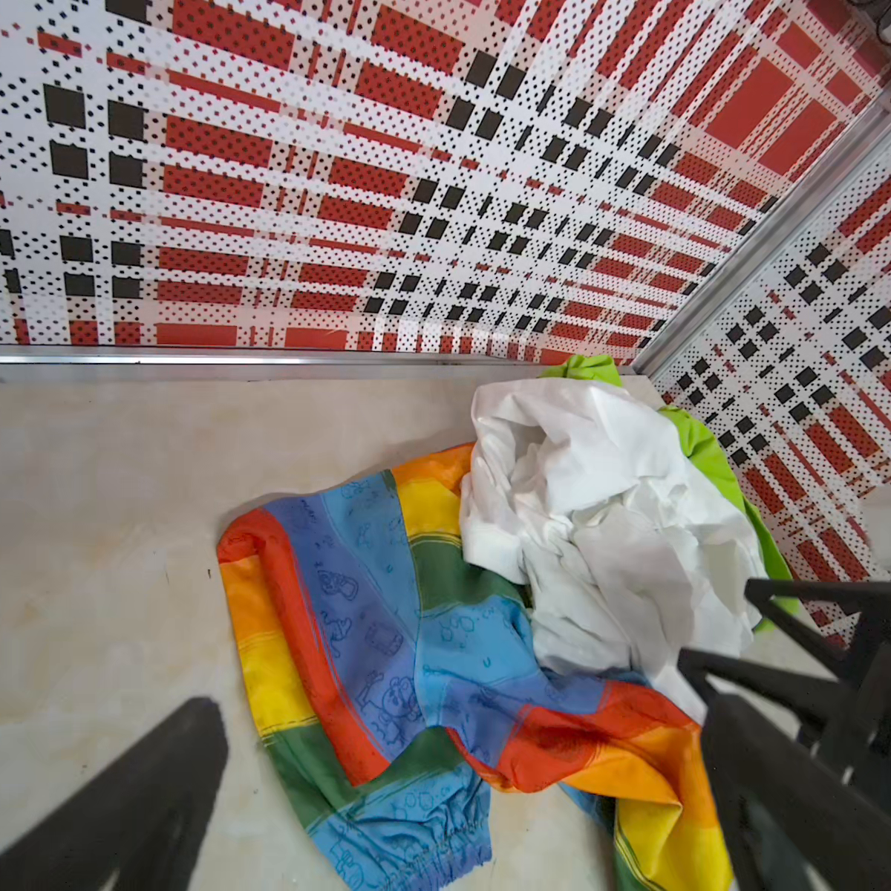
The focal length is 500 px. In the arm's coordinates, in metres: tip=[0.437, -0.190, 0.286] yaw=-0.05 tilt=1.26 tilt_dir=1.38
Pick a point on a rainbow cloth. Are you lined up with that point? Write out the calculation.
Rainbow cloth: pixel (405, 703)
Where the gripper would land if it went straight down: (253, 882)
Gap right in the image ~ 0.067 m
Gap up in the image ~ 0.081 m
Image right, in the arm's axes = (cos(yaw), sin(yaw)) = (cos(-0.05), sin(-0.05)) = (0.999, -0.050)
Image up, in the arm's axes = (-sin(yaw), cos(yaw)) = (0.050, 0.999)
Move = gap right * image right + gap up * image up = 0.067 * (0.999, -0.050) + 0.081 * (0.050, 0.999) = (0.071, 0.078) m
New position = tip + move = (0.437, -0.190) + (0.071, 0.078) = (0.508, -0.112) m
Length of the move = sqrt(0.071**2 + 0.078**2) = 0.105 m
Lined up (within 0.02 m)? 0.105 >= 0.02, so no
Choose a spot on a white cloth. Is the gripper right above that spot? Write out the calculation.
White cloth: pixel (594, 514)
Where the gripper would land if it went straight down: (253, 882)
Gap right in the image ~ 0.179 m
Gap up in the image ~ 0.196 m
Image right, in the arm's axes = (cos(yaw), sin(yaw)) = (cos(-0.05), sin(-0.05)) = (0.999, -0.050)
Image up, in the arm's axes = (-sin(yaw), cos(yaw)) = (0.050, 0.999)
Move = gap right * image right + gap up * image up = 0.179 * (0.999, -0.050) + 0.196 * (0.050, 0.999) = (0.189, 0.187) m
New position = tip + move = (0.437, -0.190) + (0.189, 0.187) = (0.626, -0.003) m
Length of the move = sqrt(0.189**2 + 0.187**2) = 0.266 m
Lined up (within 0.02 m)? 0.266 >= 0.02, so no
